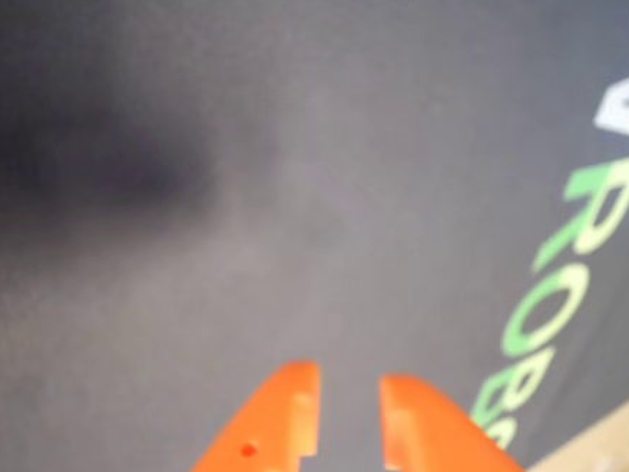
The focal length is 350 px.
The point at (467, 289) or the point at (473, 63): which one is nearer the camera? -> point at (473, 63)
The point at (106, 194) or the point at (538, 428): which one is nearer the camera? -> point at (106, 194)
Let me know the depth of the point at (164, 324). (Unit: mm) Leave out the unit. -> 143
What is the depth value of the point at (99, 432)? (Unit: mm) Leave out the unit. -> 150
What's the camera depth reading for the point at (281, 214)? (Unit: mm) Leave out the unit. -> 147
